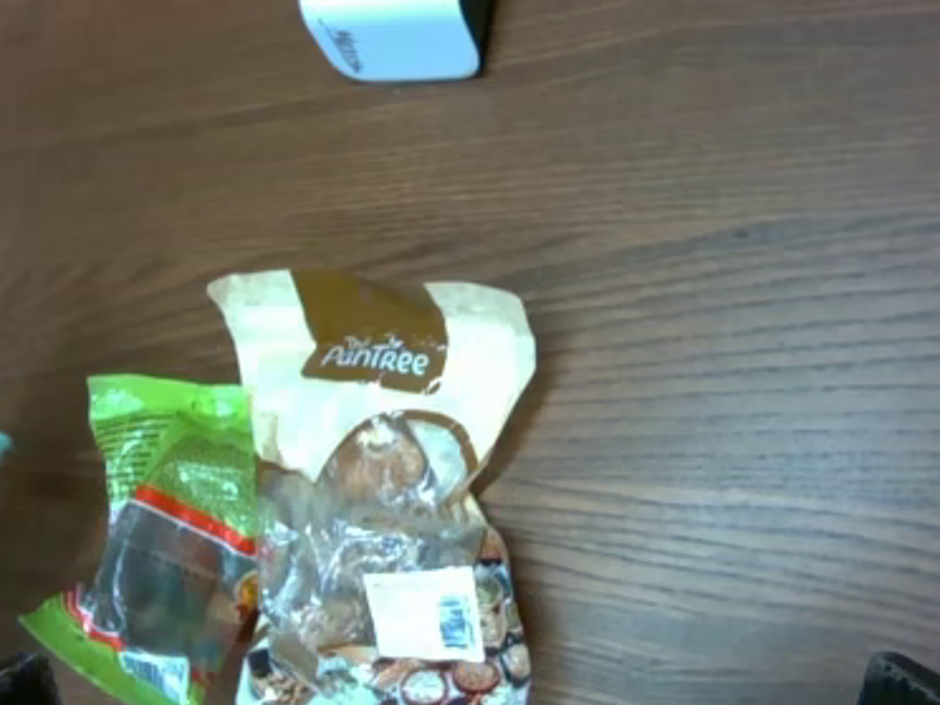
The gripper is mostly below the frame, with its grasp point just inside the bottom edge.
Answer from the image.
**Should the TCP slide left or right to align with the white barcode label seen at (423, 602)?**
left

**Is 50 centimetres more than the distance from the fingertips to the green packet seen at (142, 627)? Answer yes or no.**
yes

**Along the approach axis only, how far from the fingertips to the white barcode label seen at (423, 602) in centimetres?**
approximately 20.9 centimetres

